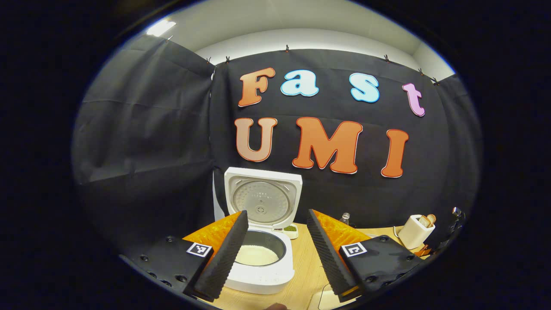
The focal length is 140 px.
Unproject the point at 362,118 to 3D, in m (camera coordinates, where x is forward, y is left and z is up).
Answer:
(0.578, -0.439, 0.225)

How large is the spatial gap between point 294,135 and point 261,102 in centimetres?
34.0

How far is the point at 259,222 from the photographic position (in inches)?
17.92

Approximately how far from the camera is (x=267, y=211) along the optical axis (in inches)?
17.06

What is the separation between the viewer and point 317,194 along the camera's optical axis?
0.715 metres

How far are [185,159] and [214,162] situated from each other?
276 millimetres

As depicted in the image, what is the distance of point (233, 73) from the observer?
0.902m

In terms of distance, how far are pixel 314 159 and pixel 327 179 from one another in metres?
0.138

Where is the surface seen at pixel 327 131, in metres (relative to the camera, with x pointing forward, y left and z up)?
(0.654, -0.262, 0.149)

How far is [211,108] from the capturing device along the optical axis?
961mm

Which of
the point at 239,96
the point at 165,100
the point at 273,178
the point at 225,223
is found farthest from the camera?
the point at 239,96

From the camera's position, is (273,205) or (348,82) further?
(348,82)

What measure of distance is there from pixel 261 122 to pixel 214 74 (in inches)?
30.70

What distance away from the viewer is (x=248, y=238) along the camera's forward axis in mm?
434

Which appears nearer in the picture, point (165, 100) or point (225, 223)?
point (225, 223)

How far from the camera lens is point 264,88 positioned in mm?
803

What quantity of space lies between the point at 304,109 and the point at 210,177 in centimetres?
88.8

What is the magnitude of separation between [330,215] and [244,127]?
83.4 centimetres

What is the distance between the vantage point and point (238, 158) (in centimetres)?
94.7

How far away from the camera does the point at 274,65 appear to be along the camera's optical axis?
762 millimetres

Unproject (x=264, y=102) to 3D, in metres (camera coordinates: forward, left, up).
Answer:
(0.808, 0.072, 0.397)

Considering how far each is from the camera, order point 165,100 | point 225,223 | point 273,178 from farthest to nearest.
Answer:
point 165,100
point 273,178
point 225,223
